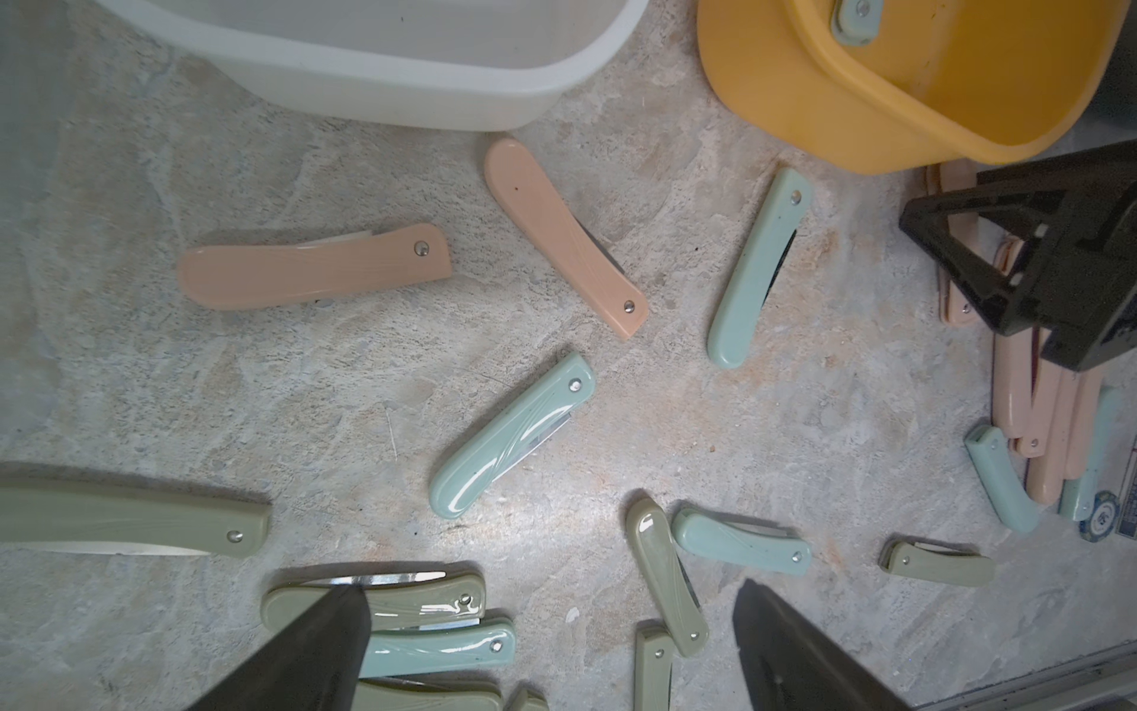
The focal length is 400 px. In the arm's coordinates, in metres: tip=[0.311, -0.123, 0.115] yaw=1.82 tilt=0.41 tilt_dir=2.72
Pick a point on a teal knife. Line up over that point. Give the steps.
Teal knife: pixel (519, 431)
Where the gripper would land: (501, 455)
Error right in the picture ≈ 0.009 m
Error up in the picture ≈ 0.010 m
Picture right, in the arm's axes = (cos(yaw), sin(yaw)) = (cos(1.82), sin(1.82)) = (-0.247, 0.969)
Picture up, in the arm's axes = (-sin(yaw), cos(yaw)) = (-0.969, -0.247)
Move = error right * picture right + error up * picture up = 0.009 * (-0.247, 0.969) + 0.010 * (-0.969, -0.247) = (-0.012, 0.006) m
New position = tip + move = (0.311, -0.123) + (-0.012, 0.006) = (0.299, -0.117) m
Length of the move = sqrt((-0.012)^2 + 0.006^2) = 0.013 m
Lined up already (within 0.02 m)? 0.013 < 0.02, so yes
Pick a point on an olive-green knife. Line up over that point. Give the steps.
Olive-green knife: pixel (104, 522)
Where the gripper would land: (501, 455)
Error right in the picture ≈ -0.152 m
Error up in the picture ≈ -0.011 m
Picture right, in the arm's axes = (cos(yaw), sin(yaw)) = (cos(1.82), sin(1.82)) = (-0.247, 0.969)
Picture up, in the arm's axes = (-sin(yaw), cos(yaw)) = (-0.969, -0.247)
Move = error right * picture right + error up * picture up = -0.152 * (-0.247, 0.969) + (-0.011) * (-0.969, -0.247) = (0.048, -0.145) m
New position = tip + move = (0.311, -0.123) + (0.048, -0.145) = (0.359, -0.268) m
Length of the move = sqrt(0.048^2 + (-0.145)^2) = 0.153 m
Lined up already (within 0.02 m)? 0.153 >= 0.02, so no
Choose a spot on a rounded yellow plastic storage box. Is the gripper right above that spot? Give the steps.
Rounded yellow plastic storage box: pixel (973, 80)
Where the gripper would land: (501, 455)
Error right in the picture ≈ 0.234 m
Error up in the picture ≈ 0.168 m
Picture right, in the arm's axes = (cos(yaw), sin(yaw)) = (cos(1.82), sin(1.82)) = (-0.247, 0.969)
Picture up, in the arm's axes = (-sin(yaw), cos(yaw)) = (-0.969, -0.247)
Move = error right * picture right + error up * picture up = 0.234 * (-0.247, 0.969) + 0.168 * (-0.969, -0.247) = (-0.221, 0.185) m
New position = tip + move = (0.311, -0.123) + (-0.221, 0.185) = (0.090, 0.062) m
Length of the move = sqrt((-0.221)^2 + 0.185^2) = 0.288 m
Lined up (within 0.02 m)? 0.288 >= 0.02, so no
